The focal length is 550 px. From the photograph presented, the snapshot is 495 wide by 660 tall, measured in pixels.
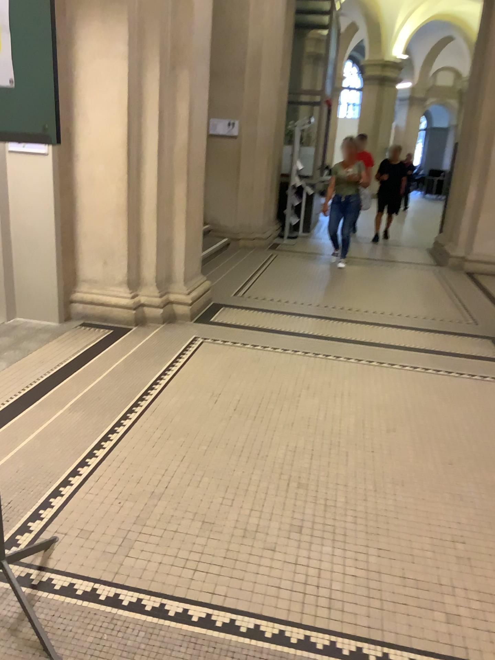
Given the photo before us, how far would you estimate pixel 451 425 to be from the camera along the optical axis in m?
3.18

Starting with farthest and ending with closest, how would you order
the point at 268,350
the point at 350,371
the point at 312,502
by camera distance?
1. the point at 268,350
2. the point at 350,371
3. the point at 312,502

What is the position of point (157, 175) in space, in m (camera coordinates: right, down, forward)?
(-0.71, -1.17, 4.36)

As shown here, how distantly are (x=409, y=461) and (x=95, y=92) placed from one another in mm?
3351

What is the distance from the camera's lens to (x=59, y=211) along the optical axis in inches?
167

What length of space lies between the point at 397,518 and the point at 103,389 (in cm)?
184

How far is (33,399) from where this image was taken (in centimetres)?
313

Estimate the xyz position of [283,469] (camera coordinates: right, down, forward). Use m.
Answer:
(0.18, 0.70, 2.62)

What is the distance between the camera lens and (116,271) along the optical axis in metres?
4.50

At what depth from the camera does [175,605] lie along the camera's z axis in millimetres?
1796

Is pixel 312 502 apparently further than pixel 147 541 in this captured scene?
Yes

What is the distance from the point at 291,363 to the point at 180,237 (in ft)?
4.92

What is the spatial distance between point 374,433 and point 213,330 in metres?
1.88

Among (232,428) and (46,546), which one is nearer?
(46,546)

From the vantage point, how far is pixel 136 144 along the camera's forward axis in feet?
13.9

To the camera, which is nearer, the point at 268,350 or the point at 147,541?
the point at 147,541

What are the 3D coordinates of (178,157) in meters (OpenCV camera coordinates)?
(-0.56, -1.35, 4.46)

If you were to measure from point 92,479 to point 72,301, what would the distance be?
2401 millimetres

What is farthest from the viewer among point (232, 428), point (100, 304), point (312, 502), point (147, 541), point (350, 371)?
point (100, 304)

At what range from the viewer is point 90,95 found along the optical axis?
4059 mm

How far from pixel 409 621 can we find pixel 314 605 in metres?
0.32

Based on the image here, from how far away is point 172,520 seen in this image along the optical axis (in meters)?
2.20

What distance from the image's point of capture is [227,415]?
3.11 m
